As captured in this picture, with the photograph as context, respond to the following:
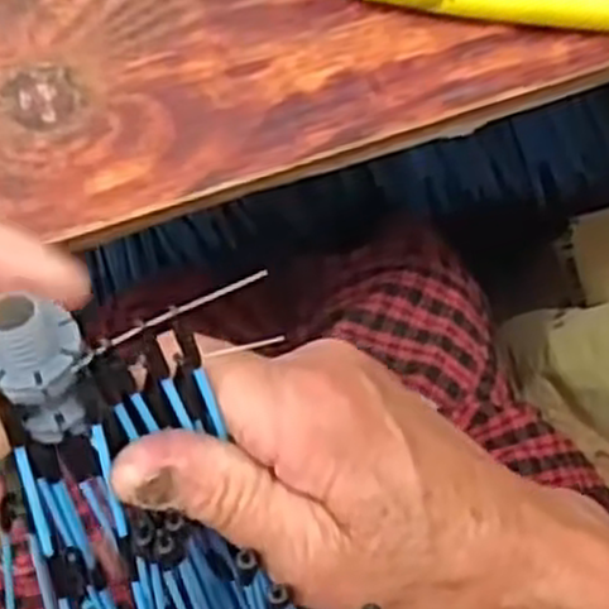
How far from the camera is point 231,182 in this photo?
15.85 inches

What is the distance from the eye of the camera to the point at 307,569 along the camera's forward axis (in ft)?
0.83

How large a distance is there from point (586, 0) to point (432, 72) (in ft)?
0.21

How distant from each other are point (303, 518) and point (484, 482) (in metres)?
0.05

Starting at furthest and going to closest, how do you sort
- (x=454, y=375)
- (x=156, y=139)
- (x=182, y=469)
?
(x=454, y=375) → (x=156, y=139) → (x=182, y=469)

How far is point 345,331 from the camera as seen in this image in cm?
60.7

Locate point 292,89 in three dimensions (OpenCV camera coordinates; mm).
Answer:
(-4, -84, 412)

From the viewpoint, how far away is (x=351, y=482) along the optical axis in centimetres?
25.4

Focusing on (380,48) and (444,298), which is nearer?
(380,48)

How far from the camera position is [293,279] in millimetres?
703

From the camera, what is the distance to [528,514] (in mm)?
269

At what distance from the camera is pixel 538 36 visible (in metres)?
0.42

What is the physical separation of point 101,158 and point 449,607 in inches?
9.12

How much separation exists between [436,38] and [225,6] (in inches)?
3.37

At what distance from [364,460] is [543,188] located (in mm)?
782

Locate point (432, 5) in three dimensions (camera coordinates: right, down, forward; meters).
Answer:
(0.051, -0.116, 0.412)

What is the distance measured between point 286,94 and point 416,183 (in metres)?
0.60

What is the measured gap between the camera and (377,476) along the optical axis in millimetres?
254

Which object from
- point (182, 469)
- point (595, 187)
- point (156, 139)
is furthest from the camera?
point (595, 187)

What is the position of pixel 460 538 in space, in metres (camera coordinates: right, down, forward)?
(0.041, 0.061, 0.256)

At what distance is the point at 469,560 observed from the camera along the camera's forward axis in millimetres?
257

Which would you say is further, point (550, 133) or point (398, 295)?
point (550, 133)

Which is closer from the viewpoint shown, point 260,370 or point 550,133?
point 260,370
